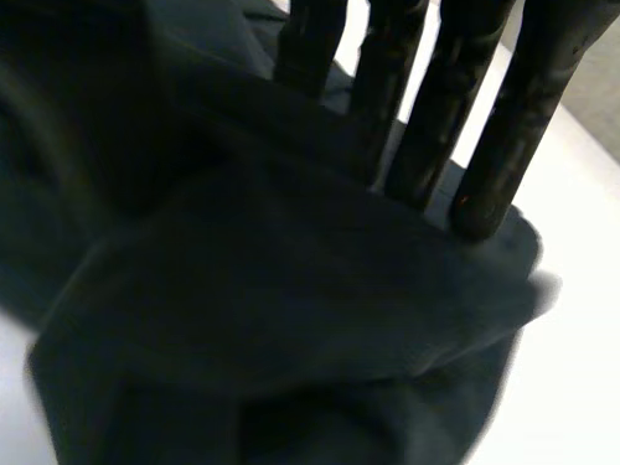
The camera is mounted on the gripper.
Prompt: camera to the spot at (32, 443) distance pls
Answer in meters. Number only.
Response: 0.118

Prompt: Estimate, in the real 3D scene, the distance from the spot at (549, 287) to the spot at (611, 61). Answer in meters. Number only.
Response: 0.542

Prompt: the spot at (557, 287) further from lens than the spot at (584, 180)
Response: No.

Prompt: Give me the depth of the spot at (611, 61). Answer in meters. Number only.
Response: 0.667

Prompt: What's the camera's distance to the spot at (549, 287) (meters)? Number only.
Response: 0.287

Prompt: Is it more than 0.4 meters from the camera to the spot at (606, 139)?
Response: Yes.

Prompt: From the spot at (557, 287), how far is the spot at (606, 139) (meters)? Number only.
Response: 0.478

